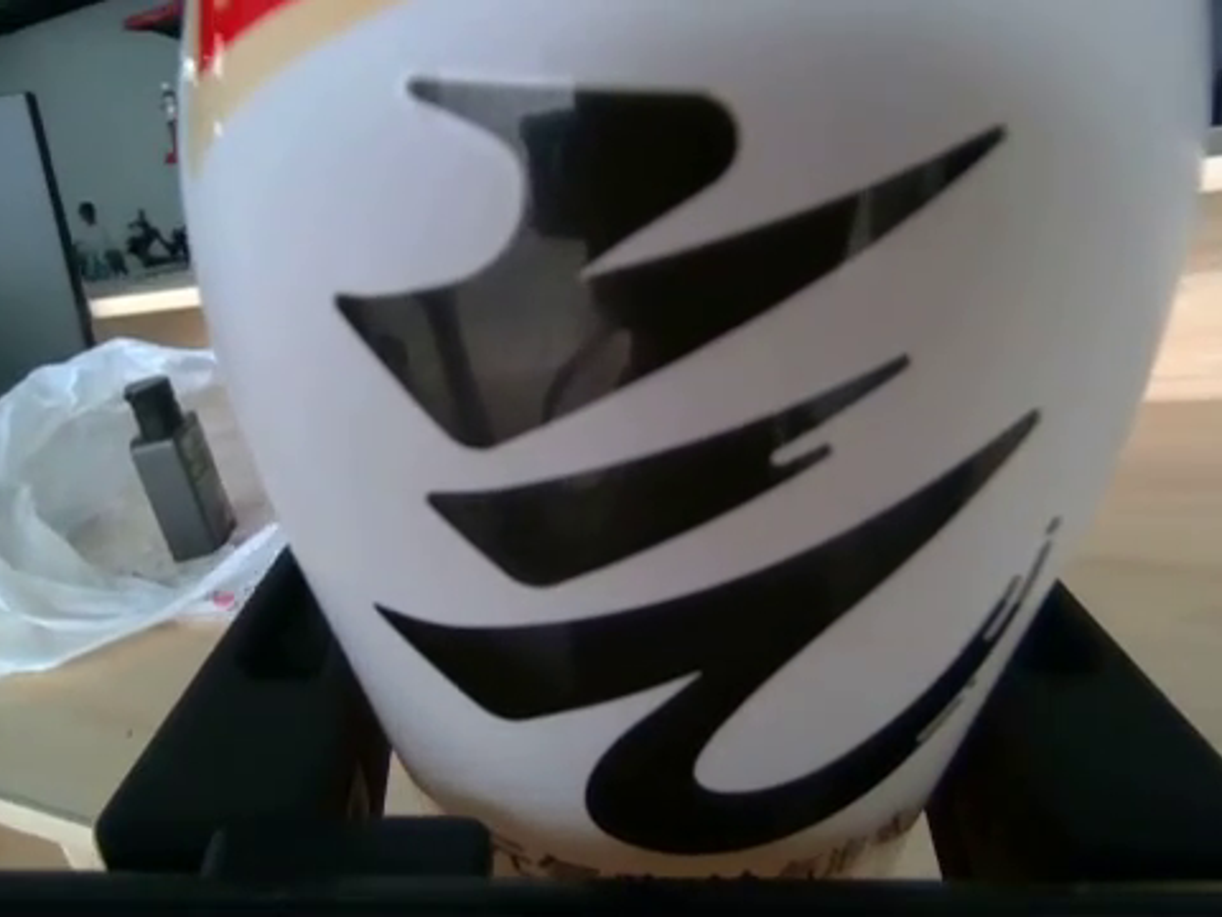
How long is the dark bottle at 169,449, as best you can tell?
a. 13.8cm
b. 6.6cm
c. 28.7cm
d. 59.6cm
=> a. 13.8cm
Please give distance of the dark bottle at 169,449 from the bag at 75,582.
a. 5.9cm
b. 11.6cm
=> b. 11.6cm
